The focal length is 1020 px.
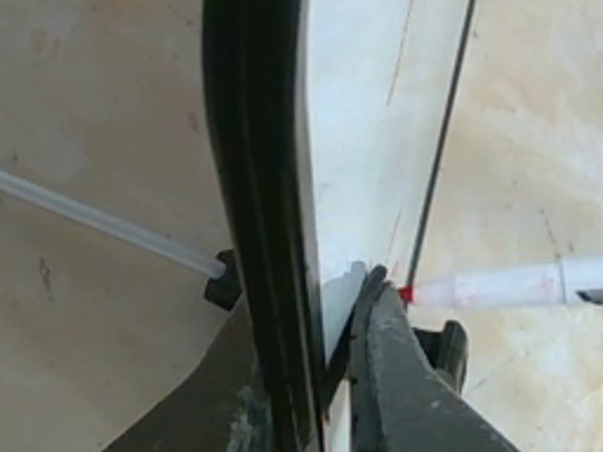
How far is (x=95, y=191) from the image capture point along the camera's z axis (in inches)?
10.05

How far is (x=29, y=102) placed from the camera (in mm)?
253

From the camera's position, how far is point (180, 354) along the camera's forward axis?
0.254 meters

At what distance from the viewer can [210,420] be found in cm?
9.9

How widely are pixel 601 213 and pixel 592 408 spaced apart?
0.231ft

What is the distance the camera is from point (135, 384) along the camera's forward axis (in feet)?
0.806

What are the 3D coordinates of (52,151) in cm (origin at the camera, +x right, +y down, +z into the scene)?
(-6.2, -1.9, 25.2)

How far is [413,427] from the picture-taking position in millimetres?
98

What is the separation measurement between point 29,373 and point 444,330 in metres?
0.109

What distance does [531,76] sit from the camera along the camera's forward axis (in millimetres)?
355

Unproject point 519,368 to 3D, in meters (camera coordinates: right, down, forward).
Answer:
(0.066, 0.043, 0.310)

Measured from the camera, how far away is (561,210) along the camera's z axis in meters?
0.341

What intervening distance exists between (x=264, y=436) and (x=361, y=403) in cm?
1.2

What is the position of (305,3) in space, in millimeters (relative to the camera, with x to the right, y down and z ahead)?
(0, -16, 73)

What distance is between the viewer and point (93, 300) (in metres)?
0.246

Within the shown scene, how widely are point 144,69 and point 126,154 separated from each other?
26mm

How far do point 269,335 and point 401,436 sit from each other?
0.051ft
